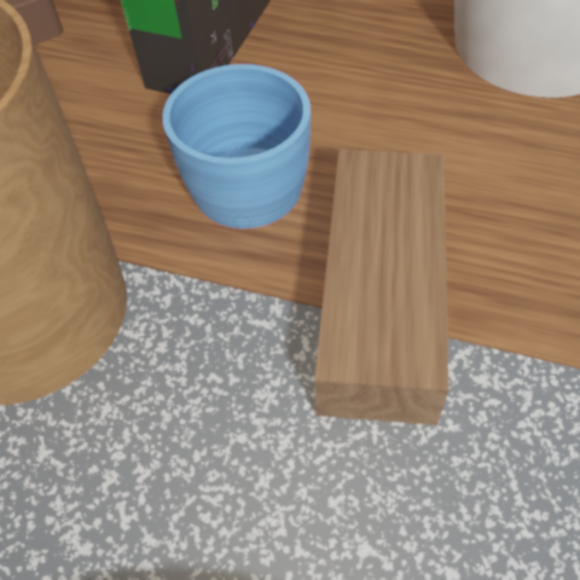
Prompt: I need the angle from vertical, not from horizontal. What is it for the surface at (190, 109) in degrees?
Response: 2 degrees

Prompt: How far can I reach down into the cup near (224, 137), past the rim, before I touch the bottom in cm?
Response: 4 cm

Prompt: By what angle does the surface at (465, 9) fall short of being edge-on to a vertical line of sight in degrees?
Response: 7 degrees

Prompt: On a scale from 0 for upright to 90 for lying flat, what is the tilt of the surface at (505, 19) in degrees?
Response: 6 degrees

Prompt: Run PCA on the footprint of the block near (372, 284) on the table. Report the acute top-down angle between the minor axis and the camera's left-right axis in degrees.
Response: 11 degrees

